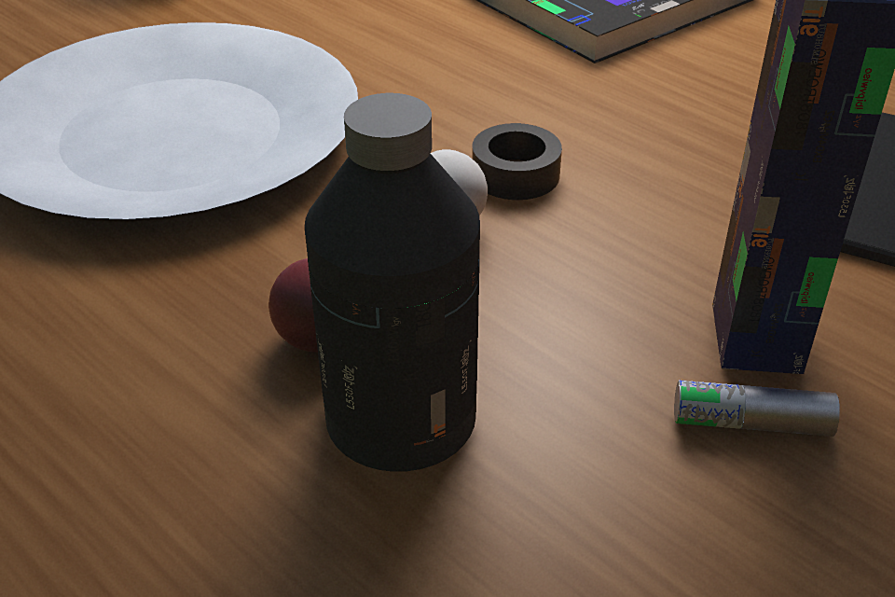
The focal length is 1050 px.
**which is deeper the bottle near (395, 292) or the plate near (168, 119)
A) the plate
B) the bottle**
A)

**Estimate the distance between the camera and the battery near (757, 408).
A) 0.66 m
B) 0.43 m**
B)

**What is the true 3D distance from the plate near (168, 119) to the battery near (757, 408)?
A) 3.56 m
B) 0.39 m
C) 0.82 m
D) 1.71 m**
B)

